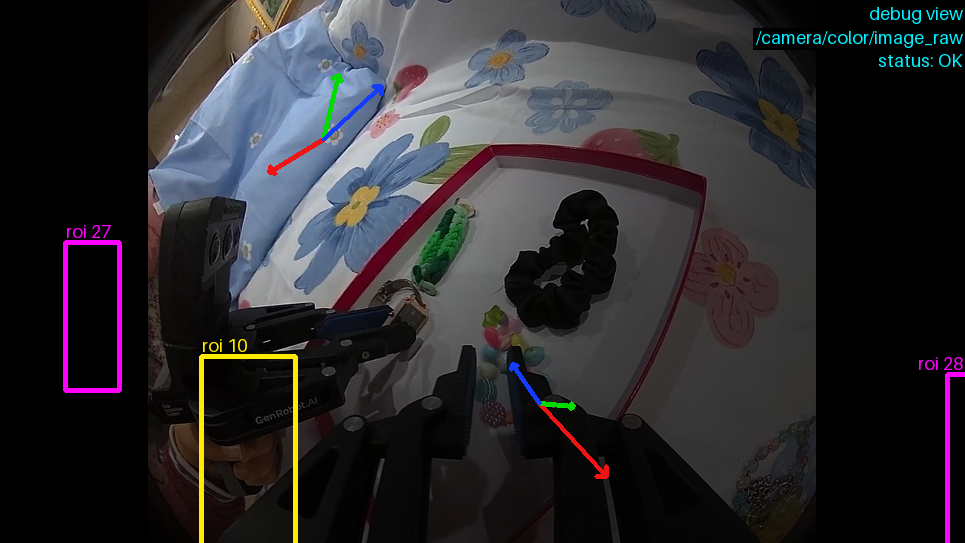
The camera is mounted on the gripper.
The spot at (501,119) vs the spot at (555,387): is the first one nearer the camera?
Nope

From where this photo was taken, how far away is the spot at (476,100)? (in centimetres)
30.9

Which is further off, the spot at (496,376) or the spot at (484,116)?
spot at (484,116)

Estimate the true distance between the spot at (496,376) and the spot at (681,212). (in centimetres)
16.6

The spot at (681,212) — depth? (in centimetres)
13.7

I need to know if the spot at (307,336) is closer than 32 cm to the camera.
Yep

